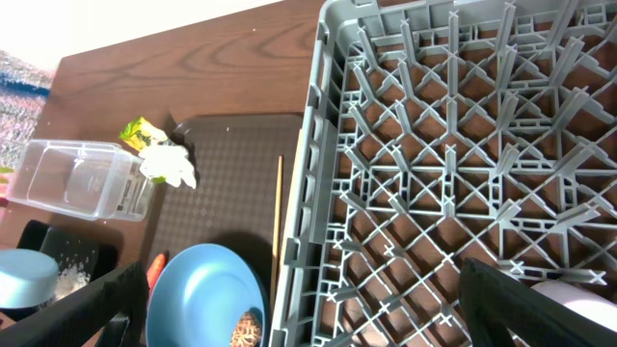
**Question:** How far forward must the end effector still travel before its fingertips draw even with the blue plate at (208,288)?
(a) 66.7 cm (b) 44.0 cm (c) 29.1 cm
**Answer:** c

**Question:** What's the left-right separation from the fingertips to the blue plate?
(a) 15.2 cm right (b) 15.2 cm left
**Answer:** b

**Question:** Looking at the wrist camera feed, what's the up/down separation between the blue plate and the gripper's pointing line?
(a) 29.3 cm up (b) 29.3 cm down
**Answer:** b

